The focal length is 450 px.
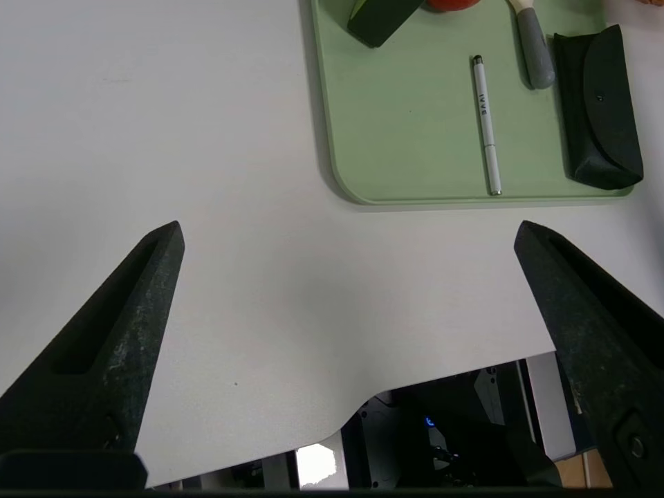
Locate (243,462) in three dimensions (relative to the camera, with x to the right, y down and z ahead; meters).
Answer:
(-0.059, 0.141, 0.293)

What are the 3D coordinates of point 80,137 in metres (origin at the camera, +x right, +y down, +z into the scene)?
(-0.160, -0.071, 0.273)

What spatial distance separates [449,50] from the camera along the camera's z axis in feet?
1.384

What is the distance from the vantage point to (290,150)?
336 millimetres

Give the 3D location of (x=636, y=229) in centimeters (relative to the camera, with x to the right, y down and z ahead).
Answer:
(34.1, -2.2, 51.5)

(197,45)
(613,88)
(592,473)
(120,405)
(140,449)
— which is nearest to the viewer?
(120,405)

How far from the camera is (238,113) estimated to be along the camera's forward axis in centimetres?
32.2

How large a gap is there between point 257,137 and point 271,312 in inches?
5.02

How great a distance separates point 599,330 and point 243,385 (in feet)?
0.819

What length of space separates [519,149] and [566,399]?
1.067 ft

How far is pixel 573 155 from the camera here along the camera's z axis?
0.469 meters

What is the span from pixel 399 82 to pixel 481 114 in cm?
9.0

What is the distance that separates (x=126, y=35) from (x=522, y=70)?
14.82 inches

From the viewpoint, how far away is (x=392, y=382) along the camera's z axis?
0.351m

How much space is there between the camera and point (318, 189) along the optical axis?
34.3cm

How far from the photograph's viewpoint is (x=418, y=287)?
1.222 feet

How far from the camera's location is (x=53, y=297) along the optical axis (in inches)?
10.08

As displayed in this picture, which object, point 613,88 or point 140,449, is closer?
point 140,449

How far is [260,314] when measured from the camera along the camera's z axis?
310 millimetres

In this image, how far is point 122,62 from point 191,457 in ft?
0.862

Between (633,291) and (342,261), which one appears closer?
(342,261)

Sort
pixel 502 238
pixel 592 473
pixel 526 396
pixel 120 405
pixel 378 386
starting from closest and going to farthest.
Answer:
pixel 120 405
pixel 378 386
pixel 502 238
pixel 526 396
pixel 592 473
